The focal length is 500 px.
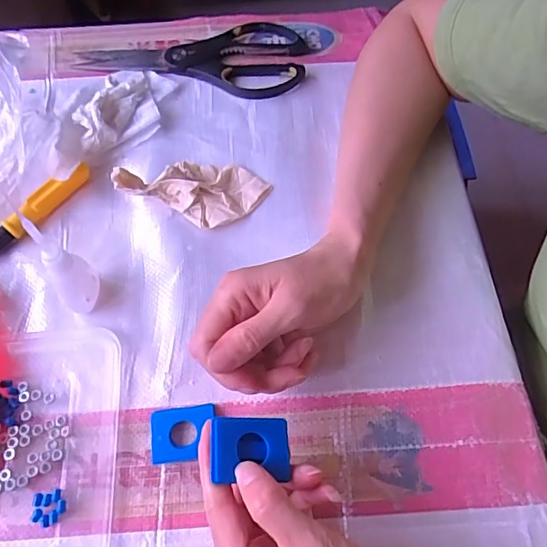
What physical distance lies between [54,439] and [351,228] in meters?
0.238

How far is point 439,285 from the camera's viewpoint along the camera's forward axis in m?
0.377

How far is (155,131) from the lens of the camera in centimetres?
44.5

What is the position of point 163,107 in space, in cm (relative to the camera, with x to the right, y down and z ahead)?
(-10.2, -15.3, 46.5)

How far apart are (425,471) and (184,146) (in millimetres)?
318

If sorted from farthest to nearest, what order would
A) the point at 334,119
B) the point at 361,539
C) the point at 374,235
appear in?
the point at 334,119 > the point at 374,235 > the point at 361,539

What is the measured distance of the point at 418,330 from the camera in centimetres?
36.2

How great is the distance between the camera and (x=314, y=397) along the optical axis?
33.6 centimetres

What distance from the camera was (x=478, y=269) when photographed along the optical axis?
0.378m

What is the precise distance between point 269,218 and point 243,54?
195 millimetres

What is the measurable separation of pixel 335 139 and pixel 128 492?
32.5 centimetres

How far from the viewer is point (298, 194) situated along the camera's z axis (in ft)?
1.352

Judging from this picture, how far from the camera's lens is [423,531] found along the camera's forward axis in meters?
0.299

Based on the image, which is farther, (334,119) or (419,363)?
(334,119)

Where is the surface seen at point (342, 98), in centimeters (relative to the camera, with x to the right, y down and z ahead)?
(6.5, -16.5, 47.3)

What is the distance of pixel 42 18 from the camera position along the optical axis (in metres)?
1.731

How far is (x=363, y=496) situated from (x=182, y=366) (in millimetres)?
146

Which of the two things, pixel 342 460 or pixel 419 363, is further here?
pixel 419 363

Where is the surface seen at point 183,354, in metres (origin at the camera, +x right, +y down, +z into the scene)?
(-0.064, 0.057, 0.354)

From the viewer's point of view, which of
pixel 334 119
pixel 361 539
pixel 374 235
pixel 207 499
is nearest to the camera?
pixel 207 499

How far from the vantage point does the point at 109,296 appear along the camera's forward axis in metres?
0.381

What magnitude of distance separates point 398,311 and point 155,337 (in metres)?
0.178
